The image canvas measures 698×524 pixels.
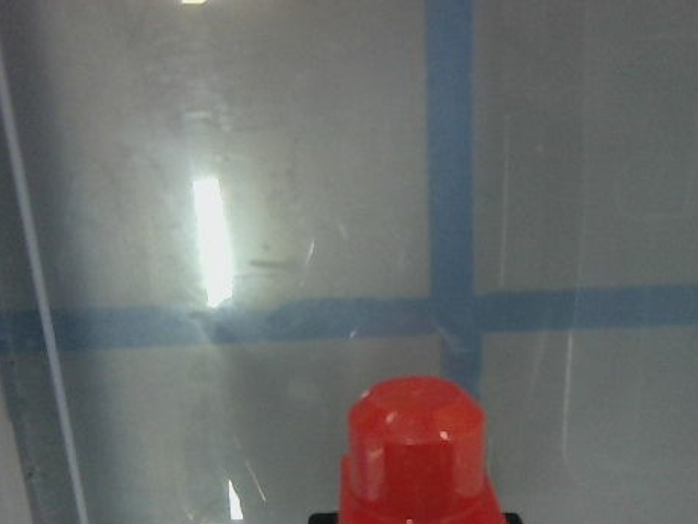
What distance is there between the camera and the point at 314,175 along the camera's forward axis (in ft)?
0.541

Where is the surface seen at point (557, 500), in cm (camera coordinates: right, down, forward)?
(5.6, 6.4, 18.3)

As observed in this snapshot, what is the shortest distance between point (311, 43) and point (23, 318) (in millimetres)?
95

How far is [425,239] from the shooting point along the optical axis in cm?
16.8

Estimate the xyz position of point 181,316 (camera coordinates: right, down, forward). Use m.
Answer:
(-0.041, 0.013, 0.172)

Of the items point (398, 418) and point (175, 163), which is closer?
point (398, 418)

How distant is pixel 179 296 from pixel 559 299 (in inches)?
3.66

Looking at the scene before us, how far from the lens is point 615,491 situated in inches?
7.20

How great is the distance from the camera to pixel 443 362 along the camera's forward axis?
6.88 inches

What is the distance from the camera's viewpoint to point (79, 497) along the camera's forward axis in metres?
0.183

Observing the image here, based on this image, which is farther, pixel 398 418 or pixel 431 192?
pixel 431 192

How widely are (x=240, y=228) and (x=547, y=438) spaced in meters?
0.095

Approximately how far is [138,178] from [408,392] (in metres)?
0.080

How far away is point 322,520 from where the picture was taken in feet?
0.493

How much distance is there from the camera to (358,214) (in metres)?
0.167

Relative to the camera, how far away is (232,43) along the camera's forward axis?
15.8cm

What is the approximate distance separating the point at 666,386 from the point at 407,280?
0.239 feet

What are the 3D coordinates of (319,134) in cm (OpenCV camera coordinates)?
(-0.7, -2.9, 16.3)

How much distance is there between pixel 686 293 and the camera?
17.2 cm

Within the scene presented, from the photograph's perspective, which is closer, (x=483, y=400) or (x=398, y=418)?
(x=398, y=418)

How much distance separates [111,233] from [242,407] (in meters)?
0.053
